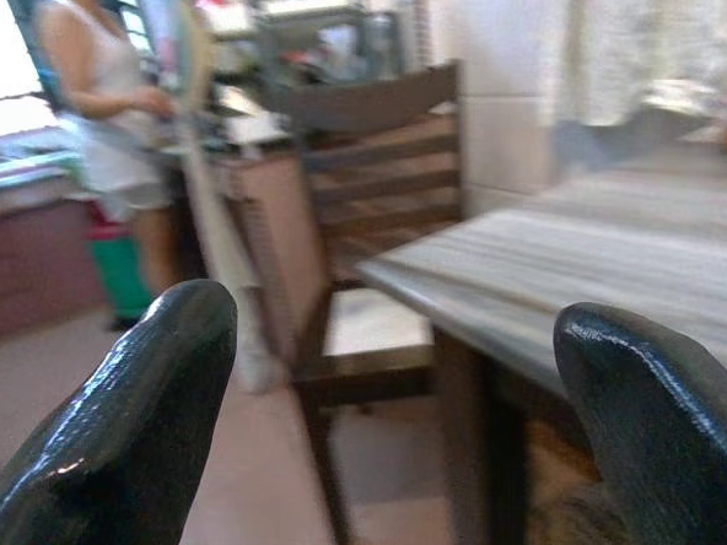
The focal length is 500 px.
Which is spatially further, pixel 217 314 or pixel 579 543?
pixel 579 543

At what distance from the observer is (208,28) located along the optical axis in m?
0.939

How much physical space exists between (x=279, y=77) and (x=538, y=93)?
0.527 m

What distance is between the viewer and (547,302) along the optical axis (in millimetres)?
322

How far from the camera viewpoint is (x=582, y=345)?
0.090 m

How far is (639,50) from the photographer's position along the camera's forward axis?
2.528 feet

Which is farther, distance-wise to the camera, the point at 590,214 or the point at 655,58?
the point at 655,58

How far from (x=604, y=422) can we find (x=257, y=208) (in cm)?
102.4

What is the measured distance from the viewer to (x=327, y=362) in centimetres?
83.2

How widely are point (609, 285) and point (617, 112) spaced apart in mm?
618

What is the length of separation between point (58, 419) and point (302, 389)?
0.784 metres

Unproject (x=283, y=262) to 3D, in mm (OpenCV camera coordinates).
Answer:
(-180, -24, 1127)

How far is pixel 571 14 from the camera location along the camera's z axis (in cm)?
83.7

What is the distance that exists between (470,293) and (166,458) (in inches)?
11.80

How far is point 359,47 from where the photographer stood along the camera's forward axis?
3.607ft

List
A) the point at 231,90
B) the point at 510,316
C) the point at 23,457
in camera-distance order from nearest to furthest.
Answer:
1. the point at 23,457
2. the point at 510,316
3. the point at 231,90

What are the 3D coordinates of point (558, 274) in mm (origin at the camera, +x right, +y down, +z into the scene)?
(139, 1, 354)

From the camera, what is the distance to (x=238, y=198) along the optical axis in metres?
1.061

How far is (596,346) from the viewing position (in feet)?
0.282

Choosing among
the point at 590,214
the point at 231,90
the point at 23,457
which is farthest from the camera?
the point at 231,90

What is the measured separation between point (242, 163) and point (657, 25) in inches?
29.79

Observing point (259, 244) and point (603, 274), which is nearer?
point (603, 274)

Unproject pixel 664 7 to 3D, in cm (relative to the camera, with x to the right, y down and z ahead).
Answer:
(44.3, -38.9, 72.8)
